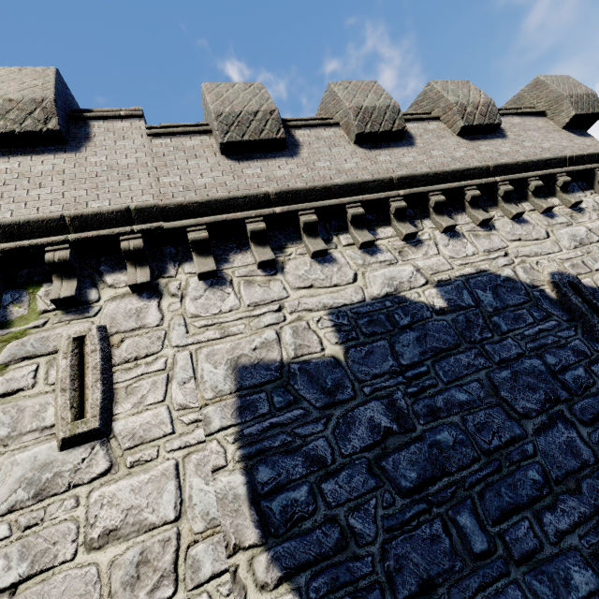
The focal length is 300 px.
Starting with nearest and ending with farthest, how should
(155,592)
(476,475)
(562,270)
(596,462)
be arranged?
1. (155,592)
2. (476,475)
3. (596,462)
4. (562,270)

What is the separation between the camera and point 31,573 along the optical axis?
9.51ft

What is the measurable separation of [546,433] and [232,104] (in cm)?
788

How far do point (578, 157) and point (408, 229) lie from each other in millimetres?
6078

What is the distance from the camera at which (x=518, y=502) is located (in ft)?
12.6

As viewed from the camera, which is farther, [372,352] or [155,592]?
[372,352]

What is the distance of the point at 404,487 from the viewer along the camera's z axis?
3.75 meters

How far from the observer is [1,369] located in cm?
381

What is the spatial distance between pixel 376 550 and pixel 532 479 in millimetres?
2356

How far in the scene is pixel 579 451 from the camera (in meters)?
4.28

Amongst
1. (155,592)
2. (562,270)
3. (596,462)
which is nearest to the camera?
(155,592)

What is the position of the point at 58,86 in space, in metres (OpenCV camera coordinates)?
(-4.56, -4.03, 5.67)

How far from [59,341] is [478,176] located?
28.6 ft

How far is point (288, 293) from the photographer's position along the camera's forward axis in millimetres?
5047

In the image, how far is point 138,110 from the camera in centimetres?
643

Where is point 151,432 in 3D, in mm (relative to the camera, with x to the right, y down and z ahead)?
(-1814, 1631, 3662)

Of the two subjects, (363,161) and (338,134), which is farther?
(338,134)

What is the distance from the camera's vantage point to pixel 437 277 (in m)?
5.69

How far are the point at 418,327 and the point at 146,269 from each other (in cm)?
454

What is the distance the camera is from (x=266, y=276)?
5.17 metres

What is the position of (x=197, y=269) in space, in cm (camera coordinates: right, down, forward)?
(-165, -49, 482)

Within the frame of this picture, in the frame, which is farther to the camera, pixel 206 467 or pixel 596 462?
pixel 596 462

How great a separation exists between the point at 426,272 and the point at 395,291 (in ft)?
2.82
